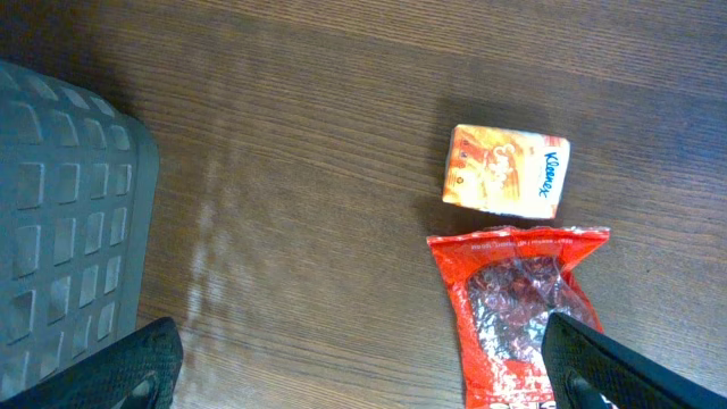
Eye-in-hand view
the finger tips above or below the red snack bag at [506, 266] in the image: below
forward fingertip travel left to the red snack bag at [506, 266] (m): 0.131
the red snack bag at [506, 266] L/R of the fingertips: right
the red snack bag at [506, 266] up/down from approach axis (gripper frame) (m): 0.072 down
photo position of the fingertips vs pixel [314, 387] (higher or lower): higher
